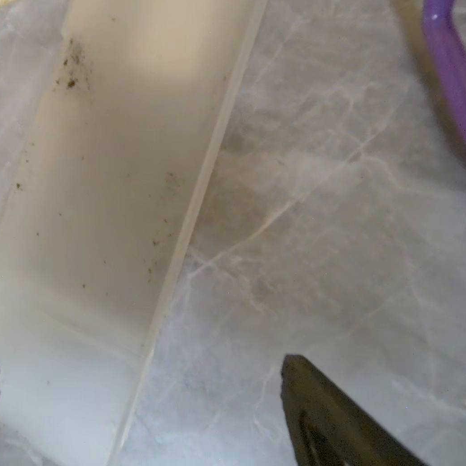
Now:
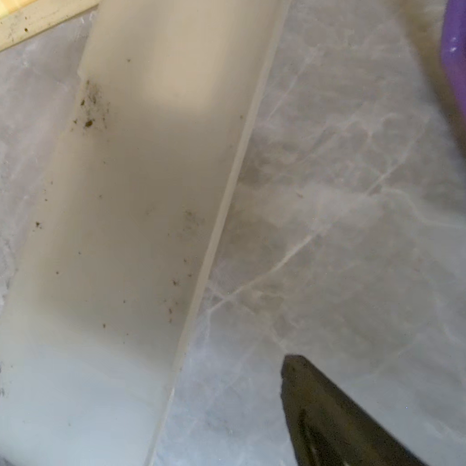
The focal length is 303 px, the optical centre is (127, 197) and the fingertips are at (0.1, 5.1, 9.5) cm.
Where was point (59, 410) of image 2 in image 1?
[39, 371]
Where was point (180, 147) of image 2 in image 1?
[164, 110]
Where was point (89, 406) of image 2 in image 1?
[68, 367]
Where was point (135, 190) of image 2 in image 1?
[117, 152]
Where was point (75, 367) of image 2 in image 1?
[55, 328]
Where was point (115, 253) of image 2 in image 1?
[96, 215]
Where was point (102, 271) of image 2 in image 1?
[83, 232]
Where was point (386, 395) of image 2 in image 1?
[356, 355]
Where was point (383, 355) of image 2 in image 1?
[355, 317]
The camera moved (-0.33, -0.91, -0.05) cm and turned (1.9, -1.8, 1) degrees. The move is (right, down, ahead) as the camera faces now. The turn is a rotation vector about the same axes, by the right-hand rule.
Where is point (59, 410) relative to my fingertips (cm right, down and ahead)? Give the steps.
Match in image 1: (39, 371)
Lens distortion: small, but non-square pixels can throw off triangulation
Depth ≈ 11.3 cm
Right of the camera ≈ -2.6 cm
Down from the camera ≈ 7.4 cm
From the fingertips = (right, down, depth) - fingertips = (-2.6, 7.4, 11.3) - (0.1, 5.1, 9.5) = (-2.7, 2.3, 1.8) cm
Between the fingers? no
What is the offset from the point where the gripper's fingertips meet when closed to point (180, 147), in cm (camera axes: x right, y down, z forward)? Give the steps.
Match in image 1: (164, 110)
Lens distortion: small
With the camera's turn undone = (164, 110) rotated by (-1.9, 1.8, -1) degrees = (172, 120)
Disparity in y = 120 - 147 = -27 px
Pixels from centre = 120 - 197 = -77 px
Depth = (focal length * move down - pixels from centre * move ahead) / disparity = (303 * (-0.91) - (-77) * (-0.05)) / (-27) = (-275.73 - 3.85) / (-27) = -279.58 / (-27) = 10.4 cm
Right of the camera = (x - centre x) * depth / focal length = (180 - 127) * 10.4 / 303 = 1.8 cm
Down from the camera = (y - centre y) * depth / focal length = (147 - 197) * 10.4 / 303 = -1.7 cm
From the fingertips = (right, down, depth) - fingertips = (1.8, -1.7, 10.4) - (0.1, 5.1, 9.5) = (1.7, -6.8, 0.9) cm
Between the fingers? no
